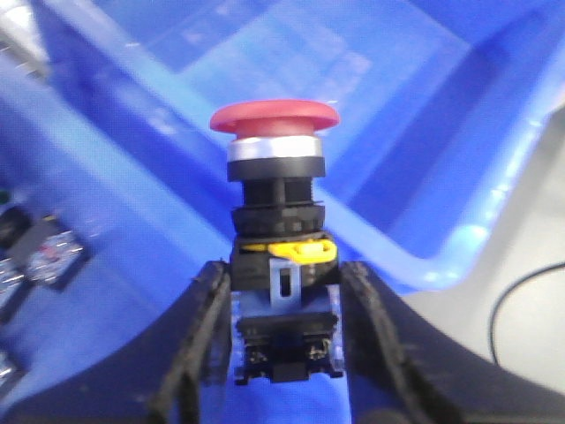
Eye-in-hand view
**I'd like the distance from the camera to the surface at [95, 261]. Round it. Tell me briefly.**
Roughly 32 centimetres from the viewpoint.

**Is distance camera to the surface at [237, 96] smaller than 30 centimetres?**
No.

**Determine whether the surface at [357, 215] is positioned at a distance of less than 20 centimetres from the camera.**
No.

